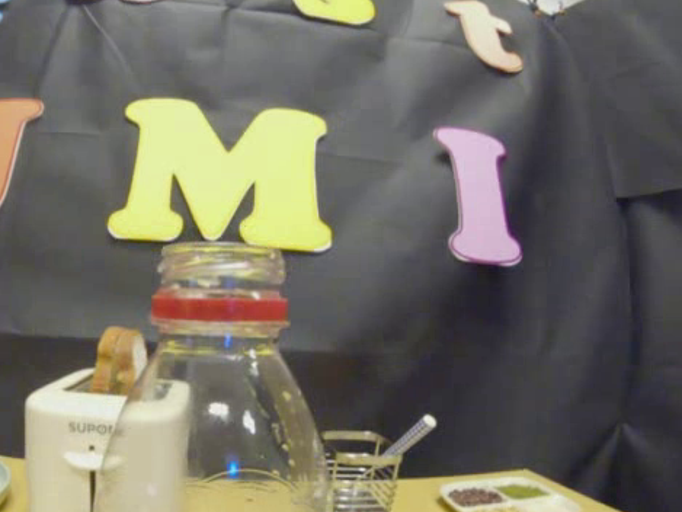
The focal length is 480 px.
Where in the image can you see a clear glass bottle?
(208,490)

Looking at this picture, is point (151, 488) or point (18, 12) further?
point (18, 12)

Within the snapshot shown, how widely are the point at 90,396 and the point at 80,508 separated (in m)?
0.095

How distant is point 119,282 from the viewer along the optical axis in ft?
2.007

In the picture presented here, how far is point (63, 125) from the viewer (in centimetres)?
65.5

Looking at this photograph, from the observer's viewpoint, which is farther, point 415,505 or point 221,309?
point 415,505

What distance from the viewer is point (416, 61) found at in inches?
35.87

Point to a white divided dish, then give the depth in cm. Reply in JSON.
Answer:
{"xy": [512, 505], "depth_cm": 46.5}

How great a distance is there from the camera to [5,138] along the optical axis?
0.618 meters

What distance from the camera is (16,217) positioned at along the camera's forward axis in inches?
23.26

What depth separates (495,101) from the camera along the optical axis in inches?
37.22

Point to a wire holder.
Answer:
[362,482]

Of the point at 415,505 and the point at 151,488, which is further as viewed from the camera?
the point at 415,505

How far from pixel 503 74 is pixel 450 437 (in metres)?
0.882

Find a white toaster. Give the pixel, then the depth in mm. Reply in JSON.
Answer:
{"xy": [64, 463], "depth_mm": 249}

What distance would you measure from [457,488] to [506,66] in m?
1.005

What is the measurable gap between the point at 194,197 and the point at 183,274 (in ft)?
2.040

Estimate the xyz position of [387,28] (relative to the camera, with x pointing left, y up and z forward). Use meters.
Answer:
(-0.136, 0.567, 0.925)

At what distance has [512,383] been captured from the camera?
0.787 m

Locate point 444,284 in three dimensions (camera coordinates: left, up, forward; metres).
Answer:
(-0.171, -0.047, 0.773)

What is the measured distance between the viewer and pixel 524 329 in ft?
2.684
